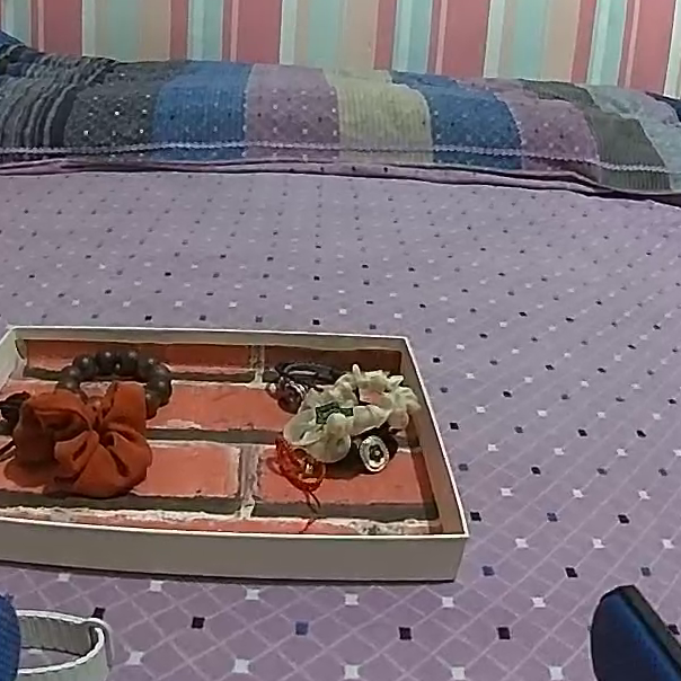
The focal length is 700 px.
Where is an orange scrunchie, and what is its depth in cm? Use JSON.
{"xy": [95, 443], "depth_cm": 42.3}
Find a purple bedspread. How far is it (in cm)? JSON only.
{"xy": [678, 408], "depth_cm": 54.2}
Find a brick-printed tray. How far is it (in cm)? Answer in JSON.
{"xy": [214, 510], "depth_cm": 42.0}
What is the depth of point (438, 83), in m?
1.386
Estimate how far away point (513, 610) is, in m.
0.356
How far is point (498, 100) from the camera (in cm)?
120.5
